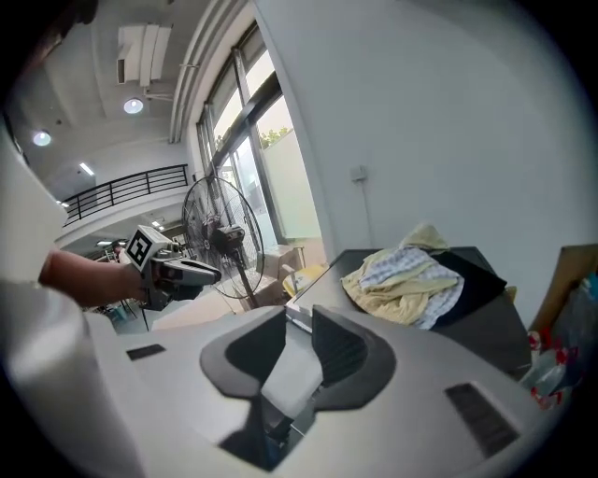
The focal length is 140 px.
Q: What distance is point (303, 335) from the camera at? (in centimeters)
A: About 30.7 centimeters.
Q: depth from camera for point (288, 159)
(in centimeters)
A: About 153.0 centimeters.
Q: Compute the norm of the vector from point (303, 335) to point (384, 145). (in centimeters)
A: About 93.8 centimeters.
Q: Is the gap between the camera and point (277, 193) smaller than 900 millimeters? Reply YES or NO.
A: NO.
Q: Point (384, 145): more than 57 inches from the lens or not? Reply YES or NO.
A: NO.
